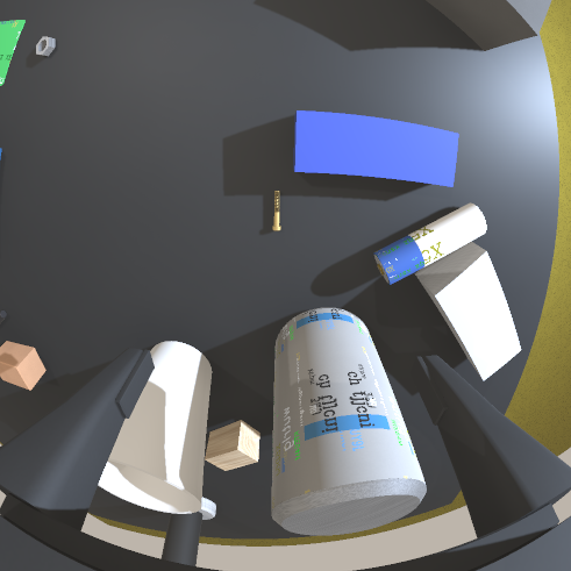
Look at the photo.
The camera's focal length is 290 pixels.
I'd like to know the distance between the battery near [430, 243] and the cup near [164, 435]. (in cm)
17.3 centimetres.
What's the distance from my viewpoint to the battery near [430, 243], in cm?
14.3 centimetres.
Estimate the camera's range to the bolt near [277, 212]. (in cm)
15.1 centimetres.
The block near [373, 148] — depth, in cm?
12.1 centimetres.
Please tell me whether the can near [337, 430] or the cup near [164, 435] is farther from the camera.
The cup.
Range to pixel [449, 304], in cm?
14.9 centimetres.
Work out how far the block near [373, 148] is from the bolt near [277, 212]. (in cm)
6.1 centimetres.
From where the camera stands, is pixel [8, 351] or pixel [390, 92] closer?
Pixel [390, 92].
